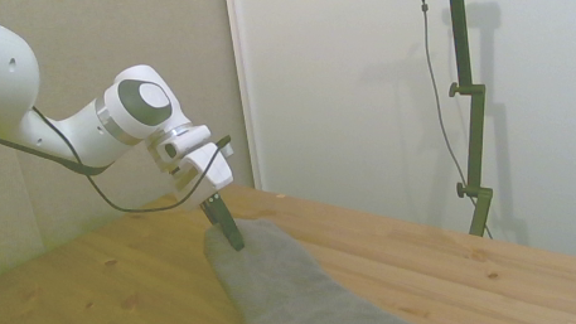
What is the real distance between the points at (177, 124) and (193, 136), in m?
0.059
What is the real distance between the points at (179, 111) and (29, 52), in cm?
29.9
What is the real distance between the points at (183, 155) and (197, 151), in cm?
2.6
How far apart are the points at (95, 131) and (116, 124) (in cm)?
3.7
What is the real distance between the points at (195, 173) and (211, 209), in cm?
7.7
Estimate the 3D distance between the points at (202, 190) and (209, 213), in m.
0.059
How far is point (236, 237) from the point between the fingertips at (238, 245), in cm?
1.6
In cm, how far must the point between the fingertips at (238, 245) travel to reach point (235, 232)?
2.4
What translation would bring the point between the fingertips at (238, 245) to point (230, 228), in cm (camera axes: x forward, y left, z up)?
-0.9, 1.4, 2.9
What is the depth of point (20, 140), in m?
0.657
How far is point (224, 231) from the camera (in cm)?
82.1
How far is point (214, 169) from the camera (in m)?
0.755
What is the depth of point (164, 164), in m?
0.813
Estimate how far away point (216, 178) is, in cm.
75.0
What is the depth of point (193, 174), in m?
0.806
